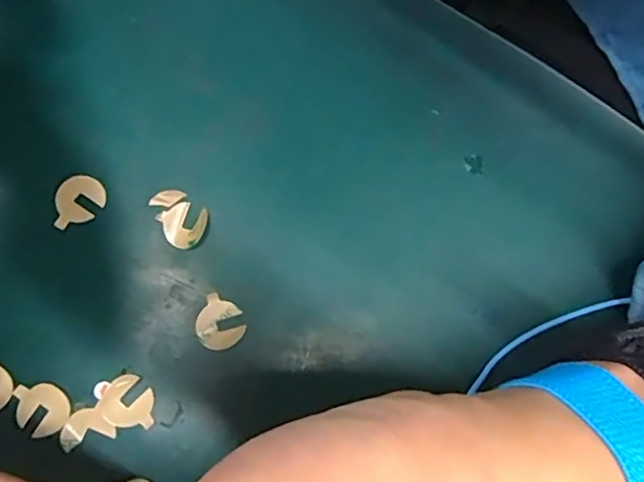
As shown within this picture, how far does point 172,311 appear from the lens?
8.33 inches

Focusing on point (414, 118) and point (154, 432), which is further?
point (414, 118)

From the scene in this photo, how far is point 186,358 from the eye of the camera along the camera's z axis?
0.683 ft

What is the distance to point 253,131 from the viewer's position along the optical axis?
22.7 cm

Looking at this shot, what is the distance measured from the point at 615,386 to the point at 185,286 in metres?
0.141

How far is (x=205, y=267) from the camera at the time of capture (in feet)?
0.706

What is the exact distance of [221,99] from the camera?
22.8 cm

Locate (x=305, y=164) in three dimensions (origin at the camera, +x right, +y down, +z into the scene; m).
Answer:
(-0.006, -0.029, 0.227)

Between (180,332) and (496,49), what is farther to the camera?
(496,49)

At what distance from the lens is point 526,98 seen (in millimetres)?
235

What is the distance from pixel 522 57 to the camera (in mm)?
238

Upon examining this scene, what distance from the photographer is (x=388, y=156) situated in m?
0.229

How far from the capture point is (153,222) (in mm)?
216

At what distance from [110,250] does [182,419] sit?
6.6cm

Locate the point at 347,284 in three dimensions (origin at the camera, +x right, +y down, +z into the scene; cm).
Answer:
(1.0, 1.6, 22.0)

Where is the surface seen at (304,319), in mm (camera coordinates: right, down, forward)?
(-6, 29, 215)

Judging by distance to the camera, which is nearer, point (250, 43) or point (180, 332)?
point (180, 332)

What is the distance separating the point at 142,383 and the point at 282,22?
0.147 meters

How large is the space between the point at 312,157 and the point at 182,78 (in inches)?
2.33

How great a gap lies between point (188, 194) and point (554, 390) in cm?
14.1

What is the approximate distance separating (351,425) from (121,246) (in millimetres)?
131
